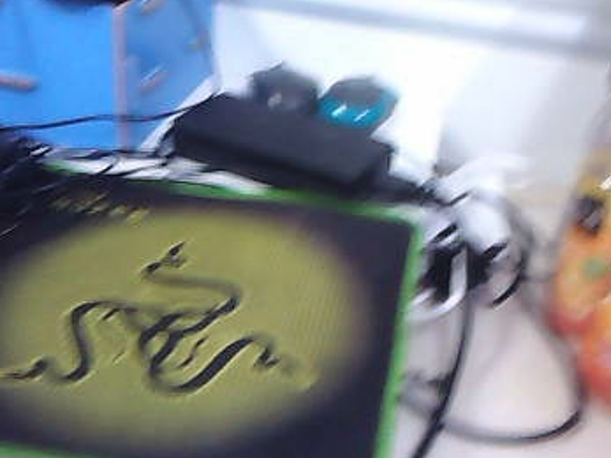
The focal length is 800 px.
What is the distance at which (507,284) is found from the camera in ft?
1.97

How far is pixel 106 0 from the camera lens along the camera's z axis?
54.8 centimetres

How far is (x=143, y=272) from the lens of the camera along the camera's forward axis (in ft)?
1.58

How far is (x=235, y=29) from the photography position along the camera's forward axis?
29.19 inches

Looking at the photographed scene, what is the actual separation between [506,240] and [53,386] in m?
0.37

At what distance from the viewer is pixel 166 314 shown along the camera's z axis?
0.45m

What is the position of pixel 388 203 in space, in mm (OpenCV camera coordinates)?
(58, -18, 556)

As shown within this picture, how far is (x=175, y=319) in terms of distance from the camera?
446mm

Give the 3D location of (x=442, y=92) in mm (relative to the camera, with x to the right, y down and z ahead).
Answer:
(126, -125, 725)

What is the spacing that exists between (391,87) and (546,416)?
34.9 cm

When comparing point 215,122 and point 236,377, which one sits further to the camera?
point 215,122

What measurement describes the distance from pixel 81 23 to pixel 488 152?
0.38m

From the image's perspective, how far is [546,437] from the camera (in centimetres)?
47.7

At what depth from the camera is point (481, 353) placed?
54.0cm

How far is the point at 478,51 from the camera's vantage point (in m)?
0.70

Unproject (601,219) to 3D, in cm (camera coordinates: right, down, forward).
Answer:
(18.6, -0.6, 49.8)

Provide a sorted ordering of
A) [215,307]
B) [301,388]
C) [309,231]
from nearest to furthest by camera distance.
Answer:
[301,388] → [215,307] → [309,231]

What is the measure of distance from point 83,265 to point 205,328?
0.10 m

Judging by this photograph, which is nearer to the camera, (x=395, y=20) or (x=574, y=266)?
(x=574, y=266)

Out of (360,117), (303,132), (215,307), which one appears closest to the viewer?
(215,307)

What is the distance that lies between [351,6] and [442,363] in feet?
1.13

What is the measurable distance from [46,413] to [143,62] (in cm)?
29.6
